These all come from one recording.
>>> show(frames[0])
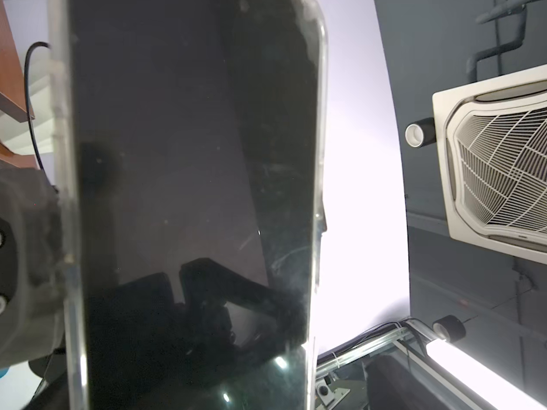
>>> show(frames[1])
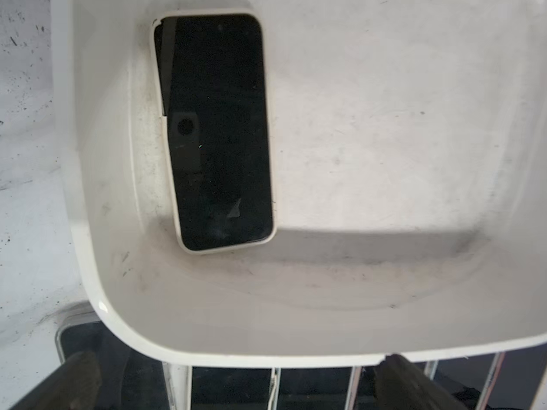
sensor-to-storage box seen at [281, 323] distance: 194 millimeters.
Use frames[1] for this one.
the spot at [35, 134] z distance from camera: 177 millimeters.
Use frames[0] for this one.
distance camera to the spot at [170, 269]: 75 millimeters.
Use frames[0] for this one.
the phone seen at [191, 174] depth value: 75 millimeters.
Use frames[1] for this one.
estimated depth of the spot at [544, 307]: 240 millimeters.
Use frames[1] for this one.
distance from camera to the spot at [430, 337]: 213 millimeters.
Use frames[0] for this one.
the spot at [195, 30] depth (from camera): 70 millimeters.
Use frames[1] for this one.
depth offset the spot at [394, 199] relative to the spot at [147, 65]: 76 millimeters.
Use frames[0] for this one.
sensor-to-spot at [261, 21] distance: 78 millimeters.
